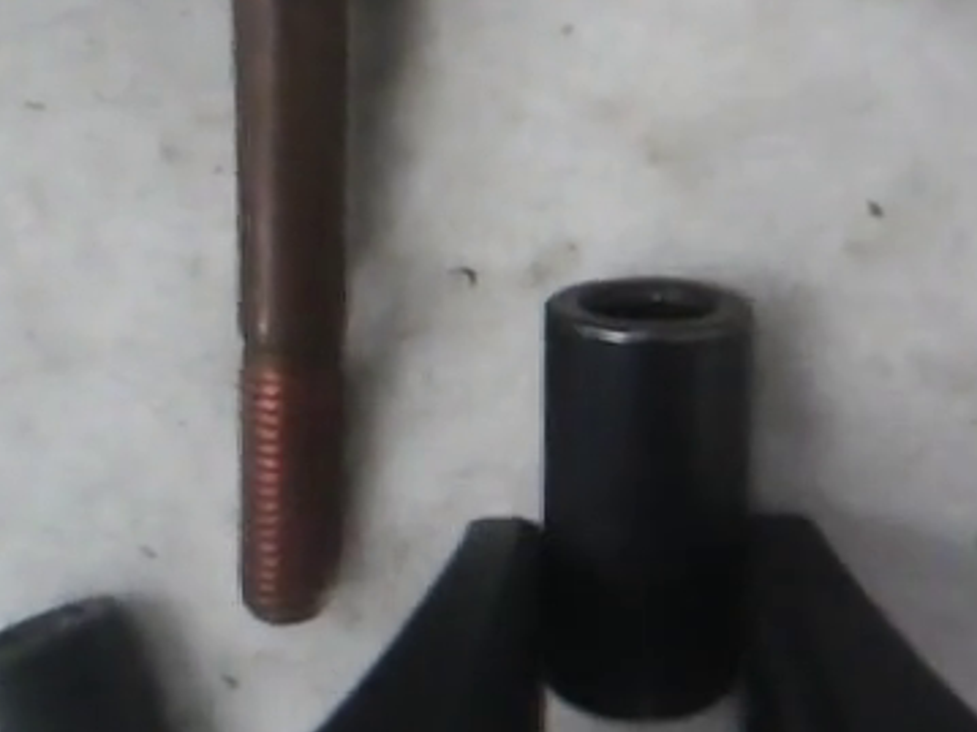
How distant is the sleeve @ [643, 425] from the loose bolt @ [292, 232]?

3.8 centimetres

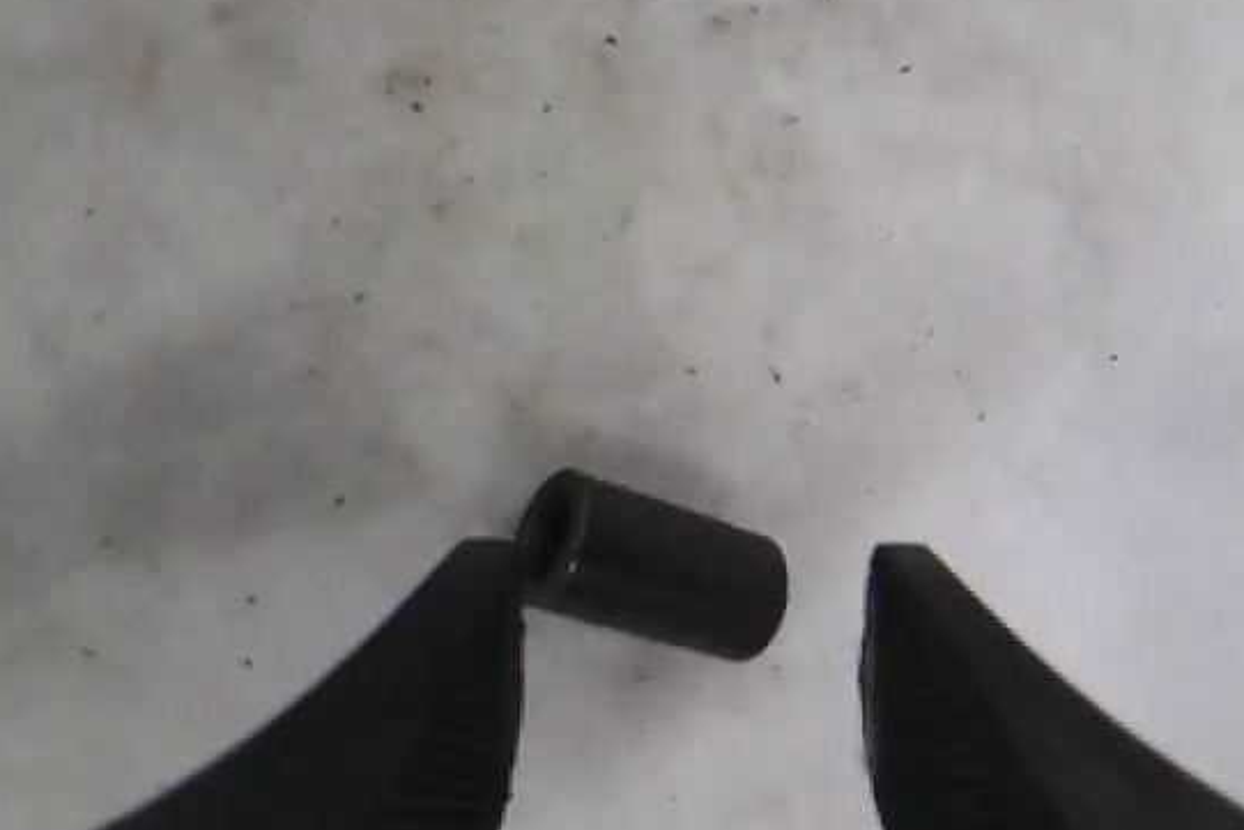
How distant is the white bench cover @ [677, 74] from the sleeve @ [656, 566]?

6.8 centimetres

